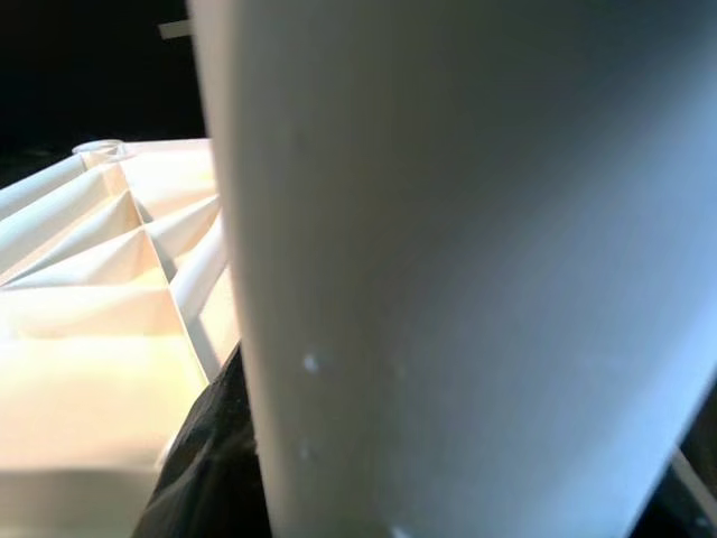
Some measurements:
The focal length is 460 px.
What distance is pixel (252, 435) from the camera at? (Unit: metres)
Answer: 0.063 metres.
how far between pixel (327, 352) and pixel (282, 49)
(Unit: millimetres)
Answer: 36 millimetres.
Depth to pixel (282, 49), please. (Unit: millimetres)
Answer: 50 millimetres.
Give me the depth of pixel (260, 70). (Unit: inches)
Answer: 2.1 inches.
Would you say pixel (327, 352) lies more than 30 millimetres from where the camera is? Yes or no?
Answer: Yes.
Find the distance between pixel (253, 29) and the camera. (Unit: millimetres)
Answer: 51 millimetres.
